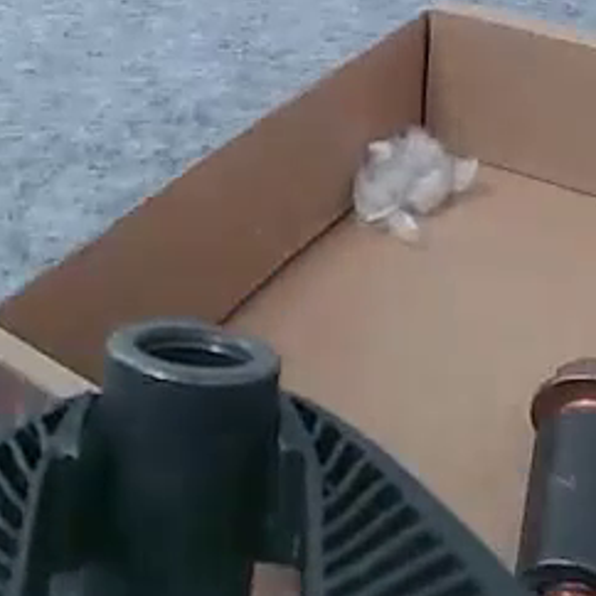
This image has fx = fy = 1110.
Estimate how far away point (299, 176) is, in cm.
27.9
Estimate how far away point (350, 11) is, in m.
0.414
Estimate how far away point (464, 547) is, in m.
0.098
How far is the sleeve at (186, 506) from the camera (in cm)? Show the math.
Actual size ≈ 2.1 cm
Endpoints: (86, 500), (273, 512)
Apparent size = √((273 − 86)² + (512 − 500)²) = 187 px
Depth = focal length × actual size / apparent size = 1110 × 2.1 / 187 = 12.5 cm
